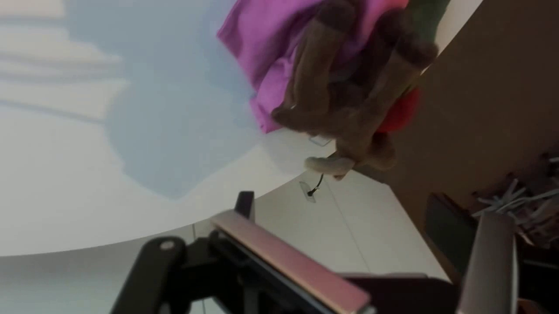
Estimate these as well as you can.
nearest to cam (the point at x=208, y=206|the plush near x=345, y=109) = The plush near x=345, y=109.
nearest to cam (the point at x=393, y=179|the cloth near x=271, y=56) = The cloth near x=271, y=56.
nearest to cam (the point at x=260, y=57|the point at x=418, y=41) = The point at x=418, y=41.
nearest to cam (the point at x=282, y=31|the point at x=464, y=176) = The point at x=282, y=31.
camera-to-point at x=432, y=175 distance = 268 cm.
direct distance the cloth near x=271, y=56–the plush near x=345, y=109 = 9 cm.
